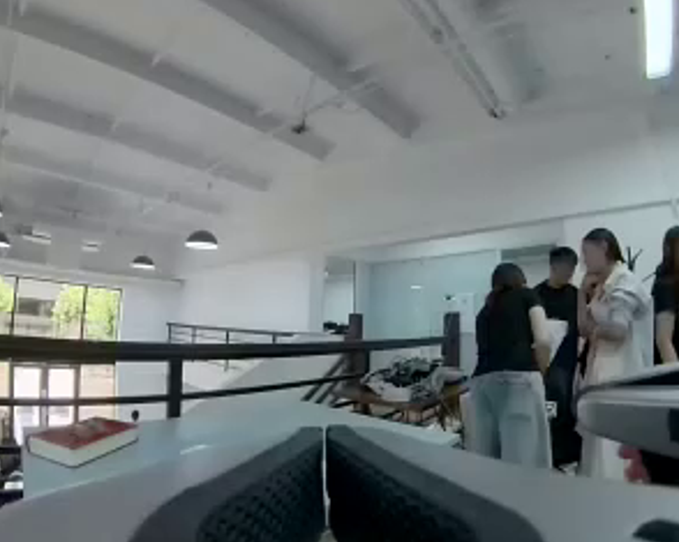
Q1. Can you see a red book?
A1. yes

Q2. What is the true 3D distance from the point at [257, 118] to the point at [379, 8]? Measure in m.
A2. about 2.27m

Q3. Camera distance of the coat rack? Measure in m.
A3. I don't see a coat rack.

